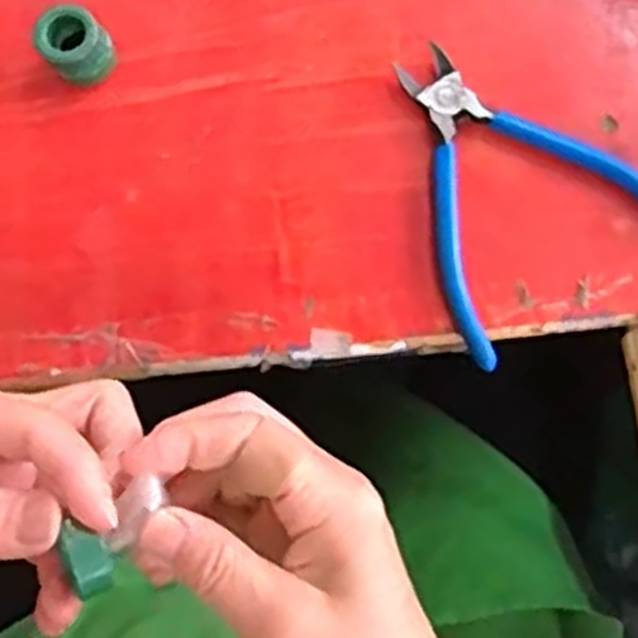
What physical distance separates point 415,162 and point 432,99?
0.032 meters

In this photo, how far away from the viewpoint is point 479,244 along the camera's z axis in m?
0.425

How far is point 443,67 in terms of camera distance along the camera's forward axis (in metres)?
0.439

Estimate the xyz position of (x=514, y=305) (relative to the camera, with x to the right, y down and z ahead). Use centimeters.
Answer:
(9.0, -0.6, 42.5)

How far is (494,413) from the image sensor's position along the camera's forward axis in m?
0.567

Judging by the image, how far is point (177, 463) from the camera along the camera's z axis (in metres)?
0.311

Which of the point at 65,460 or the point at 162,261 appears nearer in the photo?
the point at 65,460

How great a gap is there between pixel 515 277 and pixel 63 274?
8.28 inches

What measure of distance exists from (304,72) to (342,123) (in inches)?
1.32

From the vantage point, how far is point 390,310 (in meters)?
0.429

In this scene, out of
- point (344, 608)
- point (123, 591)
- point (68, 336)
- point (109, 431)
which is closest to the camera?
point (344, 608)

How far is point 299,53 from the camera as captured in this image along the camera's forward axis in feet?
1.467

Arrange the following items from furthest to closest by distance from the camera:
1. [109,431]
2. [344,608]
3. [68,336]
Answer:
[68,336], [109,431], [344,608]

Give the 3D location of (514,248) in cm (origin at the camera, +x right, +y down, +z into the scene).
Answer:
(9.1, -3.3, 42.6)

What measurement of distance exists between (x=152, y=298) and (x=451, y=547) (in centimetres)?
20.0

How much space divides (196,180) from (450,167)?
4.73 inches

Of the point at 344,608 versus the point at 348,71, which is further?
the point at 348,71

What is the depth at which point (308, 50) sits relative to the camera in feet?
1.467

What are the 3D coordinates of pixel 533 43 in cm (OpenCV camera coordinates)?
(10.6, -13.6, 44.4)

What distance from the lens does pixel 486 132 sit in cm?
43.4

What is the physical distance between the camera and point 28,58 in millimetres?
447

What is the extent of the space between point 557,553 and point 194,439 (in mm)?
240
